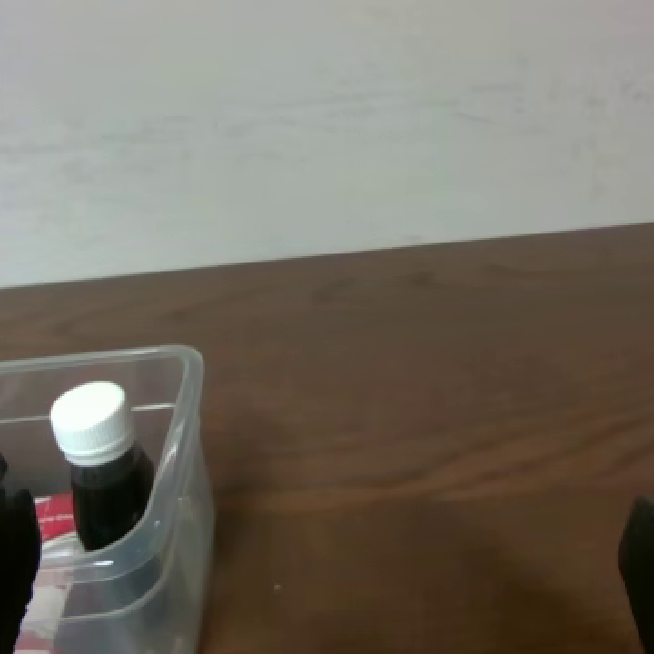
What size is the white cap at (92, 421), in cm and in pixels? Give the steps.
Physical size: about 3.3 cm
Edge pixels: (80, 385), (106, 463)
Size in the image = sqrt((106 - 80)^2 + (463 - 385)^2) = 82 px
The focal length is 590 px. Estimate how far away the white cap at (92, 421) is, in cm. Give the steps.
Depth = focal length * physical size / size in the image = 590 * 3.3 / 82 = 23.7 cm
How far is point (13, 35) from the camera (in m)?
0.51
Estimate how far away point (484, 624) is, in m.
0.26
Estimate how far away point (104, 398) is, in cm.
22.8
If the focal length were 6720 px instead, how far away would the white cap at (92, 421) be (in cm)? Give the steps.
Depth = focal length * physical size / size in the image = 6720 * 3.3 / 82 = 270.4 cm
